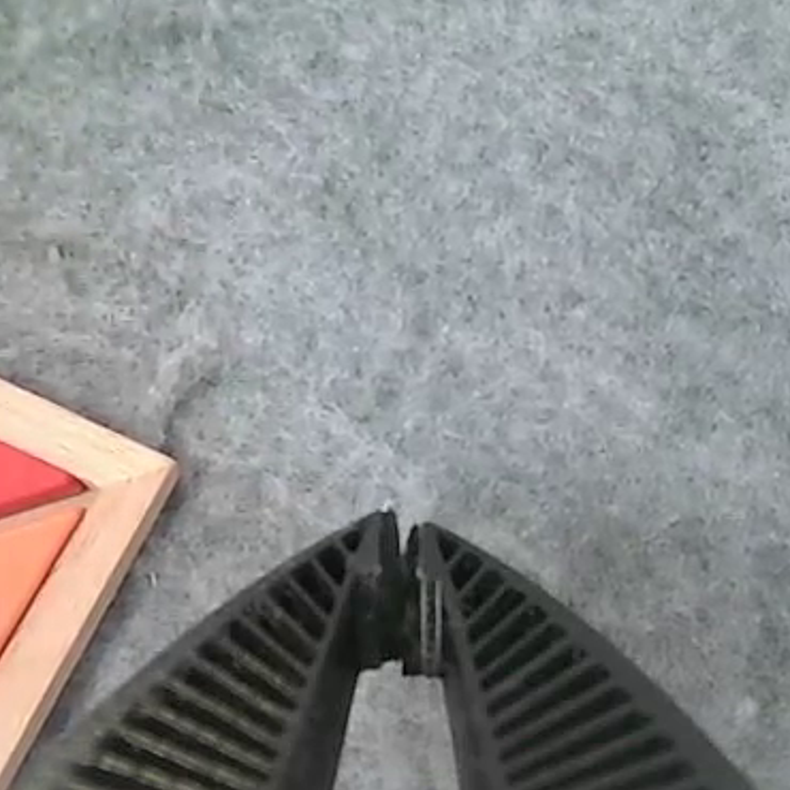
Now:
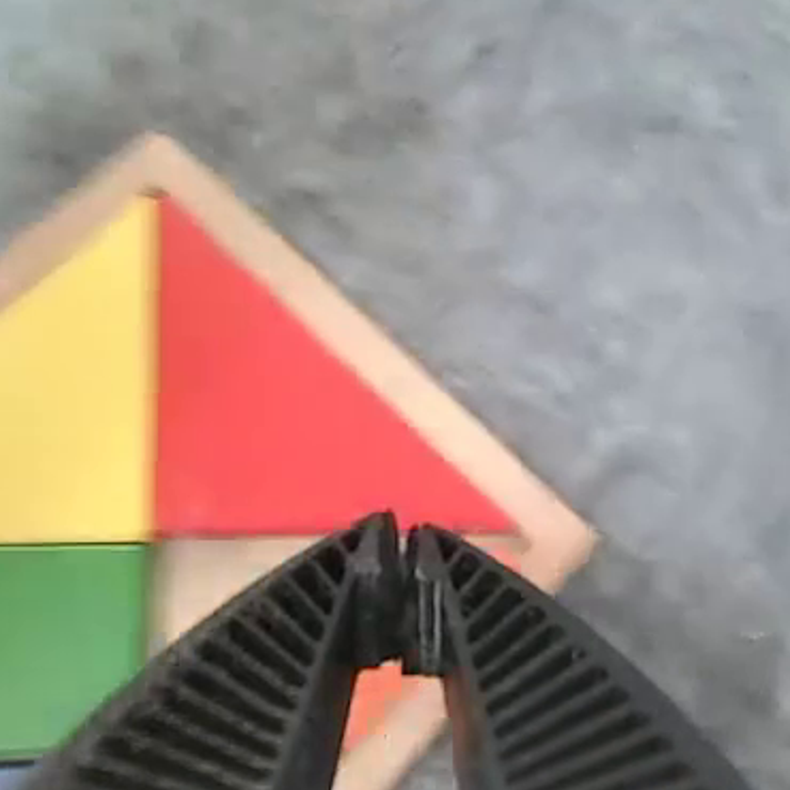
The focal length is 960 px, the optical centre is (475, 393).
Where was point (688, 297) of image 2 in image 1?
[239, 197]
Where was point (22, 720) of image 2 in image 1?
out of view
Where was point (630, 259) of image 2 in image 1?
[167, 175]
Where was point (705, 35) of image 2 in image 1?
out of view
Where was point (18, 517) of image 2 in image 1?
out of view
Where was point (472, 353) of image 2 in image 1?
[8, 317]
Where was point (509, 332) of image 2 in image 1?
[45, 284]
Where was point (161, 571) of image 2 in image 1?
out of view
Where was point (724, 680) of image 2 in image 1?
hidden
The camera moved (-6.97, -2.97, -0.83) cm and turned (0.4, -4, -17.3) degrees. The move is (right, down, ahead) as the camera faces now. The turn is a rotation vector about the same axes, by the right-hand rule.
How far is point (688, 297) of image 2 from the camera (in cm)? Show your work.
Same point in image 1: (239, 197)
Lens distortion: small
With the camera's turn undone = (239, 197) rotated by (-0.4, 4, 17.3) degrees = (375, 156)
Disparity in x = 375 - 688 = -313 px
Pixels from centre = 375 - 475 = -100 px
Depth = (focal length * move right - pixels from centre * move ahead) / disparity = (960 * (-6.97) - (-100) * (-0.83)) / (-313) = (-6691.2 - 83) / (-313) = -6774.2 / (-313) = 21.6 cm
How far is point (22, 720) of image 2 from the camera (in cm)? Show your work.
Same point in image 1: out of view, so can't triangulate
Estimated depth ~ 16.4 cm
